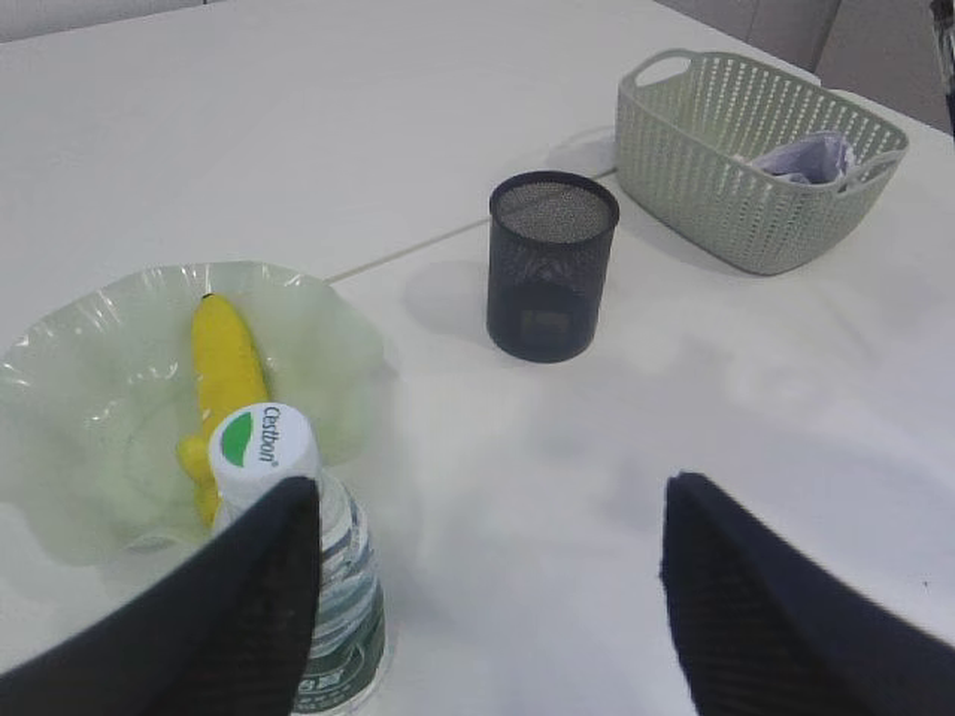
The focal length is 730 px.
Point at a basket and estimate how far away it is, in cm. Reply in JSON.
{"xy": [718, 164], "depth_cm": 54.1}
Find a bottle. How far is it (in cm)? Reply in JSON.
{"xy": [349, 594], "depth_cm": 27.2}
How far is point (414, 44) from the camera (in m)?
0.876
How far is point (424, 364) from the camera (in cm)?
50.0
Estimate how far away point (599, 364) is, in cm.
50.4
